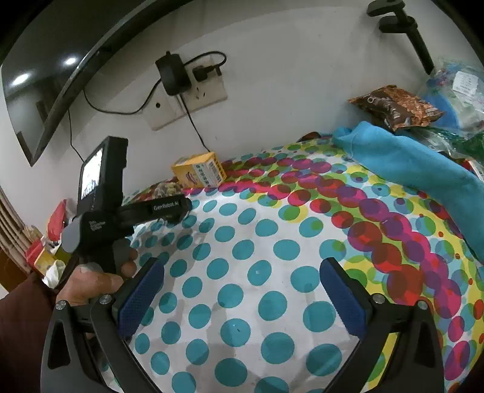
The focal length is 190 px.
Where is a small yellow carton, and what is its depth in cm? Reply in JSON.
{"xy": [199, 171], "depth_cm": 28.5}
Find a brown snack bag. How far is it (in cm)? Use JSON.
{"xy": [378, 104], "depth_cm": 18.2}
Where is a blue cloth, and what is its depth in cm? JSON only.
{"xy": [399, 160], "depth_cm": 14.5}
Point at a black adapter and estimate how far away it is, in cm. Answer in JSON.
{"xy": [175, 79], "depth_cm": 22.2}
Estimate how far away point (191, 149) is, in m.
0.36
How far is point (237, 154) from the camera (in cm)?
36.1
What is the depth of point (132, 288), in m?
0.07
